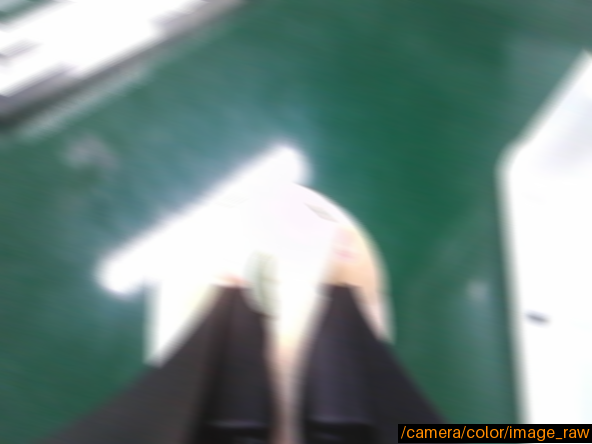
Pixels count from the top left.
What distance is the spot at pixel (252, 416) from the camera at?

About 0.08 metres

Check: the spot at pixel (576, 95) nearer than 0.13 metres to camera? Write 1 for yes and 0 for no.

0

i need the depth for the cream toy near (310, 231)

About 0.11 metres

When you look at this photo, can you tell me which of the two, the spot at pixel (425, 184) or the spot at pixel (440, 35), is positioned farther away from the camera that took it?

The spot at pixel (440, 35)

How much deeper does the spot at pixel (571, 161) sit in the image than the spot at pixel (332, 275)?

About 0.12 metres

